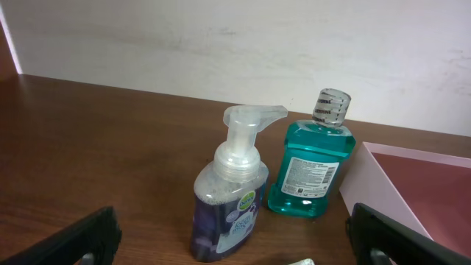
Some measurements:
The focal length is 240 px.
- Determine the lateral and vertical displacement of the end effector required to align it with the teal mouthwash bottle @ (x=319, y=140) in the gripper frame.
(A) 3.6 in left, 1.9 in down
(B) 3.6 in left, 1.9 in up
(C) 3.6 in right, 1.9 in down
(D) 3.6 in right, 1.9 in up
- C
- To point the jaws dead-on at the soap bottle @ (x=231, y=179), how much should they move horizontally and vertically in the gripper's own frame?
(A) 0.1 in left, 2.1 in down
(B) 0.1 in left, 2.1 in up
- A
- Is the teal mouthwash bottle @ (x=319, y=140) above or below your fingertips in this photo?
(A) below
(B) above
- B
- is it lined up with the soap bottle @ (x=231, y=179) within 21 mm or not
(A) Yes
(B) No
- B
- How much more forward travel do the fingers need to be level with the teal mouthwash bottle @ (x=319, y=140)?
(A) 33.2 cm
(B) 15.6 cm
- B
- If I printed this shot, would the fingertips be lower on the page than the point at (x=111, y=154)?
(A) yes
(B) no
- A
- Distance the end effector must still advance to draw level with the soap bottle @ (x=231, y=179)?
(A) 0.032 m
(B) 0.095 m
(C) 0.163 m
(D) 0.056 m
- B
